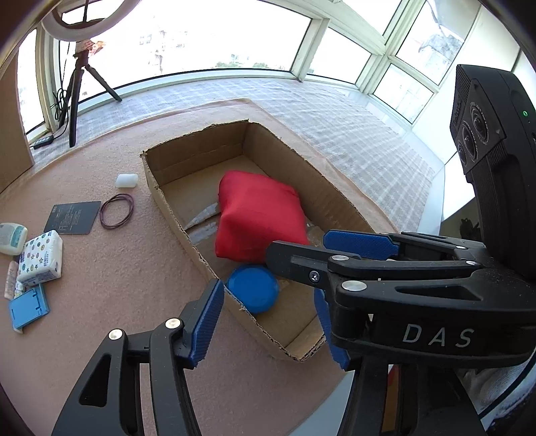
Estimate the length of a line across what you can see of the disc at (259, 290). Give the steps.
Actual size: about 4.9 cm
Opposite edges: (236, 269), (273, 304)
Size in the image = sqrt((273 - 236)^2 + (304 - 269)^2) = 51 px
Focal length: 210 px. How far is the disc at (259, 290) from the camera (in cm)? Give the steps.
Depth = focal length * actual size / size in the image = 210 * 4.9 / 51 = 20.2 cm
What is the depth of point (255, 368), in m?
0.166
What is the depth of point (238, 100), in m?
0.434
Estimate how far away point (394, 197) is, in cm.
40.8
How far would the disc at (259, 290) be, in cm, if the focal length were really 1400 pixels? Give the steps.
Depth = focal length * actual size / size in the image = 1400 * 4.9 / 51 = 134.5 cm
